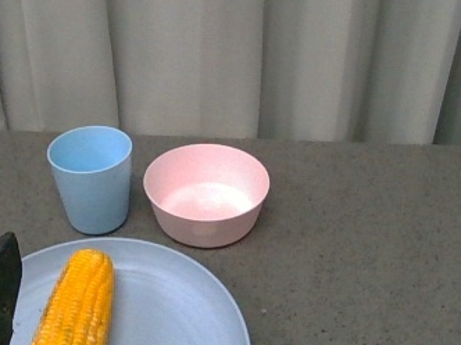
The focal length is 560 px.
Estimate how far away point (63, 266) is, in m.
0.465
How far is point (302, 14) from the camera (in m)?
0.613
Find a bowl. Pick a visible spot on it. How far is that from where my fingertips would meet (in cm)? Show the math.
Where the fingertips would meet: pixel (234, 247), depth ≈ 10.0 cm
Bowl: pixel (207, 189), depth ≈ 58.0 cm
Forward = object depth - fingertip depth = 58.0 - 10.0 = 48.0 cm
Right of the fingertips ≈ 0.9 cm
Down from the fingertips ≈ 4.7 cm
Straight-line distance = sqrt(forward^2 + right^2 + down^2) = sqrt(48.0^2 + 0.9^2 + 4.7^2) = 48.2 cm
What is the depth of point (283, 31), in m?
0.638
